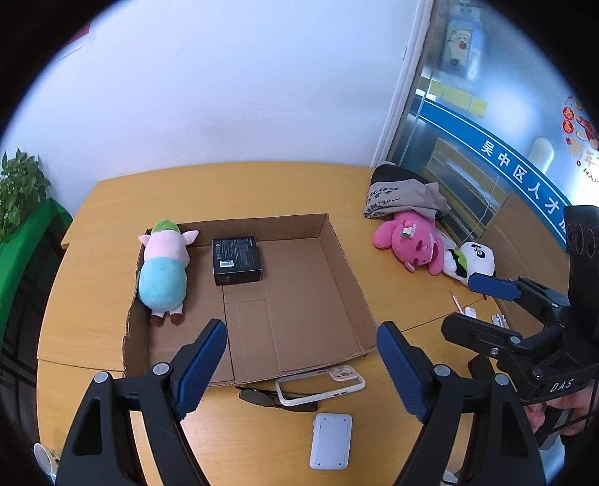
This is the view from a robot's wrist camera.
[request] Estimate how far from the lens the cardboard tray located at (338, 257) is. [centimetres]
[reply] Looks like 49.1 cm.
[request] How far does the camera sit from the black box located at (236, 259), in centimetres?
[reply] Somewhere near 45.5 cm.
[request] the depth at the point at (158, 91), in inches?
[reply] Estimated at 20.4 in.
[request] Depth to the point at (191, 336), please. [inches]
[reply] 14.7 in or so.
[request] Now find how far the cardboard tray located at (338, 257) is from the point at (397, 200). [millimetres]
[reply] approx 303 mm
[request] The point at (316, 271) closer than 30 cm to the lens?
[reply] nope
